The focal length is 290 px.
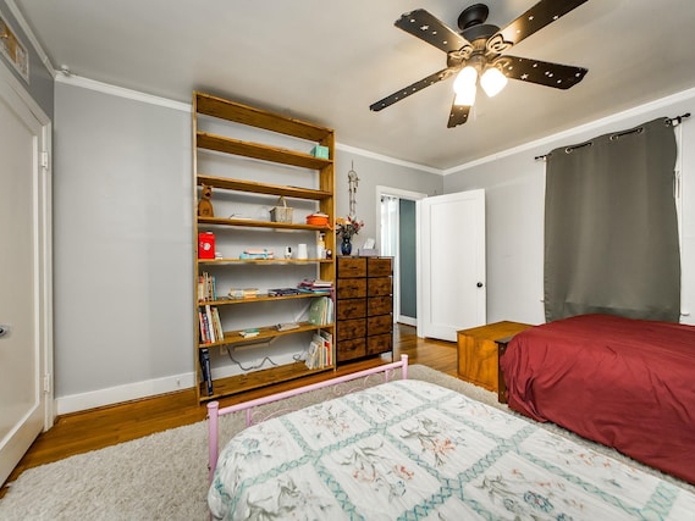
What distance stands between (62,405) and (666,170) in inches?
207

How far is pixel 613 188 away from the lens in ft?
9.38

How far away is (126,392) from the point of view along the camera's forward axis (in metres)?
2.30

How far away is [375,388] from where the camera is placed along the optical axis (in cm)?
146

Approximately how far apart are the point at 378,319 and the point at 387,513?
2.59 meters

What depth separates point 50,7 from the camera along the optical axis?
1596 mm

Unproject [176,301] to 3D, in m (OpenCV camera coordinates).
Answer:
(-1.53, 0.37, 2.54)

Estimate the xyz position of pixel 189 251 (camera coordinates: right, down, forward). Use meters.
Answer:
(-1.44, -0.08, 2.59)

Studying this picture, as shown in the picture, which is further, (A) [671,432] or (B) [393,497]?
(A) [671,432]

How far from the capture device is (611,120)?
2.98 metres

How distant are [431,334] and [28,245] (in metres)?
4.19

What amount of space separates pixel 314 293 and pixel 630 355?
232cm

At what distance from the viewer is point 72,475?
1.50 meters

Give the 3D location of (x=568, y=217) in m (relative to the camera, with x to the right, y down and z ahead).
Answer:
(2.37, -0.46, 3.18)

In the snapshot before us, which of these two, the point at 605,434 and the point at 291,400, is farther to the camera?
the point at 291,400

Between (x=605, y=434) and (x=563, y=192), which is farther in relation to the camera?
(x=563, y=192)

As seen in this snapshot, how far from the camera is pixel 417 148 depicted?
12.2 feet

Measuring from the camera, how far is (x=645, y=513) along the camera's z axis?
29.4 inches

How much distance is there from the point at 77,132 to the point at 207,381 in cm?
219

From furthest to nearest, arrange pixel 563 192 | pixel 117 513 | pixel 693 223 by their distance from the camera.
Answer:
1. pixel 563 192
2. pixel 693 223
3. pixel 117 513

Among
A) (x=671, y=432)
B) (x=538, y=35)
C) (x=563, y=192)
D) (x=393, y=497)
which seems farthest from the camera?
(x=563, y=192)

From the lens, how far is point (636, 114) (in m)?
2.82

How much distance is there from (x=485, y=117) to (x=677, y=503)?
3.04m
